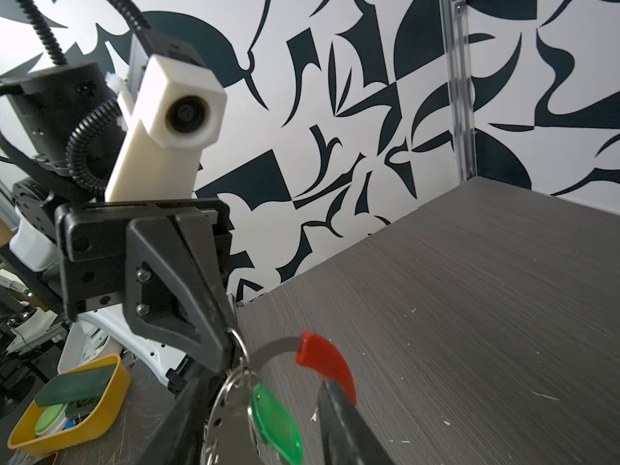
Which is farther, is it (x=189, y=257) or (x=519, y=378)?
(x=519, y=378)

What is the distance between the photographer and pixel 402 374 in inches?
17.94

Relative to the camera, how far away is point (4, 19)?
1.298 ft

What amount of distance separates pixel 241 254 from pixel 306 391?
365 mm

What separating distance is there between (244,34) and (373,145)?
0.39m

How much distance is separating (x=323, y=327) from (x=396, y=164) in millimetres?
456

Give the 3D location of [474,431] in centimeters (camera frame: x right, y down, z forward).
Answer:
(19.5, 22.8, 37.9)

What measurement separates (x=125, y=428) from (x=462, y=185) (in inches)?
37.22

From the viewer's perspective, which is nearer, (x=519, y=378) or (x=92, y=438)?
(x=519, y=378)

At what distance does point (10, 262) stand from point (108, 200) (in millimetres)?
382

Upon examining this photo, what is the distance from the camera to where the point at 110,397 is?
520 mm

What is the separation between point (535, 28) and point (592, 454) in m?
0.61

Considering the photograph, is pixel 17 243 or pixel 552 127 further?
pixel 552 127

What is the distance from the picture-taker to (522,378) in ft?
1.35

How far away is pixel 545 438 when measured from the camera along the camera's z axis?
360 mm

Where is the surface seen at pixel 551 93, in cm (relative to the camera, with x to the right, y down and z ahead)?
(44.0, -24.4, 60.7)

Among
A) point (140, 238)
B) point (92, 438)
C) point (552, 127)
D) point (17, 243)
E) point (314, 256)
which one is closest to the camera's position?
point (140, 238)

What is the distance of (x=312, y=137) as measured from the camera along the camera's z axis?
2.223 feet

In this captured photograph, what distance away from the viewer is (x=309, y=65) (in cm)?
61.4

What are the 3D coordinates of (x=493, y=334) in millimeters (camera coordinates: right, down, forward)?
(266, 142, 468)

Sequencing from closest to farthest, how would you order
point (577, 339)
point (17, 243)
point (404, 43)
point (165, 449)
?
1. point (165, 449)
2. point (17, 243)
3. point (577, 339)
4. point (404, 43)

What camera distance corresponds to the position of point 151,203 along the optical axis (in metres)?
0.15

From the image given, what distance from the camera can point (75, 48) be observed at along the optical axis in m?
0.45
